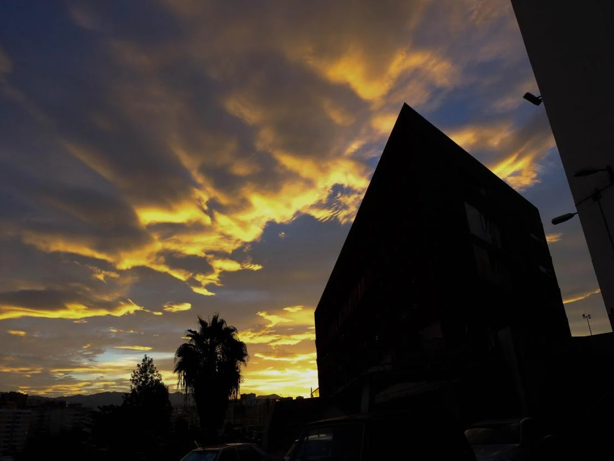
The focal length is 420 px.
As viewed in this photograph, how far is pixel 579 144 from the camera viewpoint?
12573mm

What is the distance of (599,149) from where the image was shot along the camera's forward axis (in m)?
11.9

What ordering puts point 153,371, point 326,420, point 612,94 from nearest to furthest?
1. point 326,420
2. point 612,94
3. point 153,371

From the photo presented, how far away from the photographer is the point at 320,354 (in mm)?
69785

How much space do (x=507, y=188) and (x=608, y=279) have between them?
2711 cm

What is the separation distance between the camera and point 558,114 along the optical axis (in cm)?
1334

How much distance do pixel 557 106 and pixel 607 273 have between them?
5381mm

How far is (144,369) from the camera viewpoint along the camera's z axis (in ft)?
111

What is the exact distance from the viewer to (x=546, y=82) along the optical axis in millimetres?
13797

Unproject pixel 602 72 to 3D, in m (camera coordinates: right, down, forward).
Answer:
(8.21, -4.39, 11.73)

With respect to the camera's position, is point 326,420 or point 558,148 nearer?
point 326,420

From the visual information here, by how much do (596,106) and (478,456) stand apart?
9993mm

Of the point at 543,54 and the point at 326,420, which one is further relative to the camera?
the point at 543,54

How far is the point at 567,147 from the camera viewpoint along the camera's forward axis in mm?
13041

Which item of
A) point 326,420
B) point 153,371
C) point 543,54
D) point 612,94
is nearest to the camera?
point 326,420

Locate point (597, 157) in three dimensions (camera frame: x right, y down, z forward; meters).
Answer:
(8.22, -2.08, 11.97)

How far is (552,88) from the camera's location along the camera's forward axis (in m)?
13.5

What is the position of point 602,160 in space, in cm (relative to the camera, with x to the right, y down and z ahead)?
(825, -195, 1179)

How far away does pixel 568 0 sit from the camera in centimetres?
1284

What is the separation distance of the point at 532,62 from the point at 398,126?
12.4 metres

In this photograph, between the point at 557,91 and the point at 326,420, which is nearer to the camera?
the point at 326,420

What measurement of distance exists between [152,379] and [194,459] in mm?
25579

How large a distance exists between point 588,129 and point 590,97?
90cm
